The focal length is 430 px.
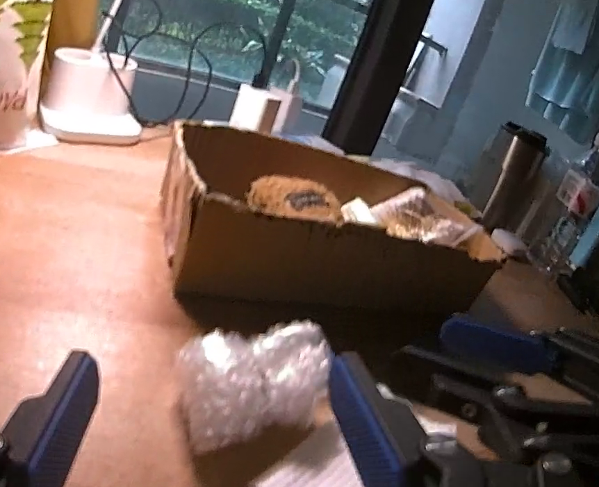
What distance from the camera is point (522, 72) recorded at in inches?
73.55

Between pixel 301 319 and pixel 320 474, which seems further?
pixel 301 319

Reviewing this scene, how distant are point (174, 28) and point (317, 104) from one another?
27.1cm

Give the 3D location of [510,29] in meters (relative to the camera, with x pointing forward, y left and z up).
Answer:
(1.899, -1.203, 1.127)

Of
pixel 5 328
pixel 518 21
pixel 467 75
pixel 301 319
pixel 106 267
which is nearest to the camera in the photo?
pixel 5 328

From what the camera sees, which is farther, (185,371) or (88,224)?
(88,224)

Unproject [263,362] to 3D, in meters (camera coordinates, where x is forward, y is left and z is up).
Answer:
(0.180, 0.014, -0.051)

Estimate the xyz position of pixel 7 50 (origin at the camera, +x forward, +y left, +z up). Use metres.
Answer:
(0.232, 0.204, 0.146)

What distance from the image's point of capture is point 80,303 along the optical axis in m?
0.20

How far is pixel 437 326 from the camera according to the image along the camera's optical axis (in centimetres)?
33.3

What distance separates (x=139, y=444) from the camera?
0.493 feet

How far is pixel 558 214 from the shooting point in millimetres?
558

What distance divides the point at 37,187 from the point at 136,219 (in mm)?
81

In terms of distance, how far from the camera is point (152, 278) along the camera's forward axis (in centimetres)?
24.2

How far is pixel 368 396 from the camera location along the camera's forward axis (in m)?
0.10

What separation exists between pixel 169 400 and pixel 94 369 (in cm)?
8.2

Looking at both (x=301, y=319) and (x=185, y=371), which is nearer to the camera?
(x=185, y=371)

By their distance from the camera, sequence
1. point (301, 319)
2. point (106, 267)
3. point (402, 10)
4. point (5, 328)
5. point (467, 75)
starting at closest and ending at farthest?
1. point (5, 328)
2. point (106, 267)
3. point (301, 319)
4. point (402, 10)
5. point (467, 75)

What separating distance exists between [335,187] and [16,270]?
269 millimetres

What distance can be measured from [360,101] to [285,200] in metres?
0.44

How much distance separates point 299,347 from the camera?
188mm

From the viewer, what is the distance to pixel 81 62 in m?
0.35

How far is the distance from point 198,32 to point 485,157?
47.3cm
